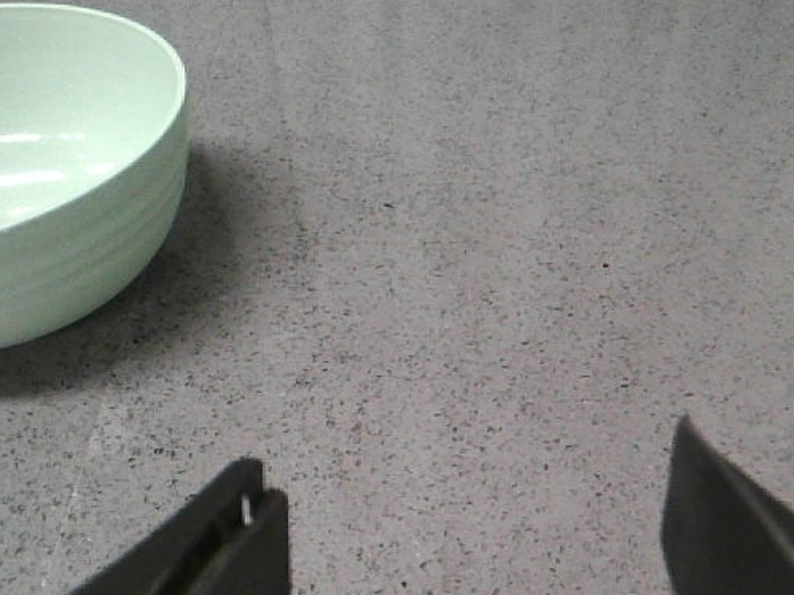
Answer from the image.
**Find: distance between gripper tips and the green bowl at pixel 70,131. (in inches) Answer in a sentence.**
The green bowl at pixel 70,131 sits 15.2 in from the gripper's fingertips.

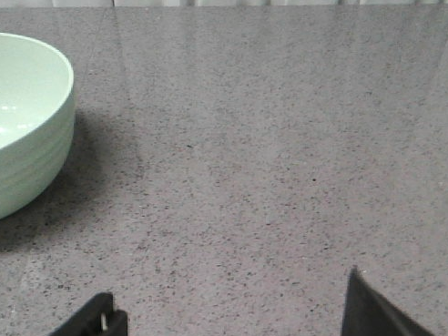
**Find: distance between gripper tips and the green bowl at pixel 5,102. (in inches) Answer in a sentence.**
The green bowl at pixel 5,102 sits 15.2 in from the gripper's fingertips.

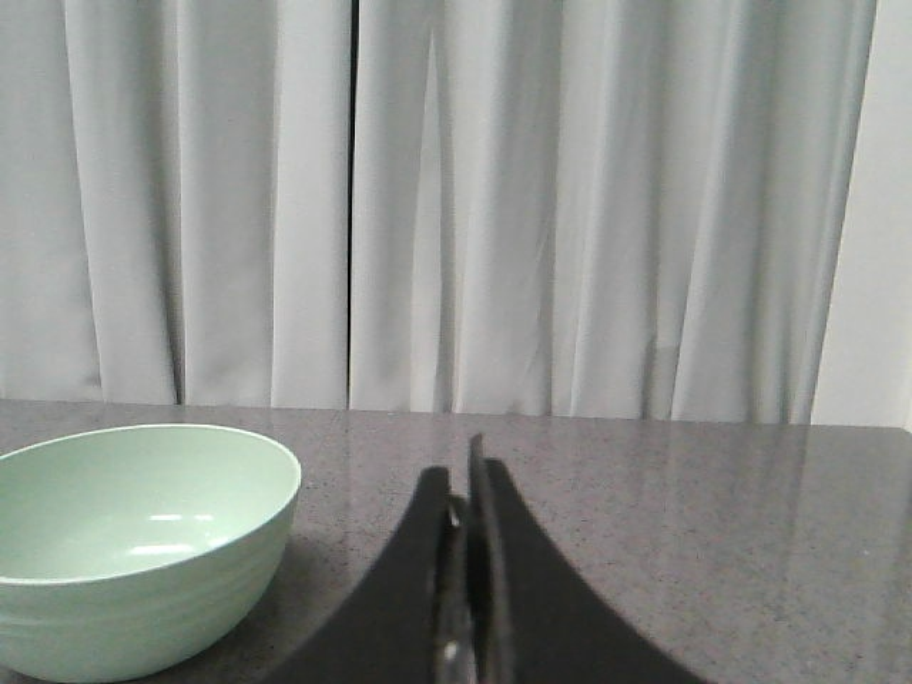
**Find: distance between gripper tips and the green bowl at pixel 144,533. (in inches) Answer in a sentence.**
The green bowl at pixel 144,533 sits 17.4 in from the gripper's fingertips.

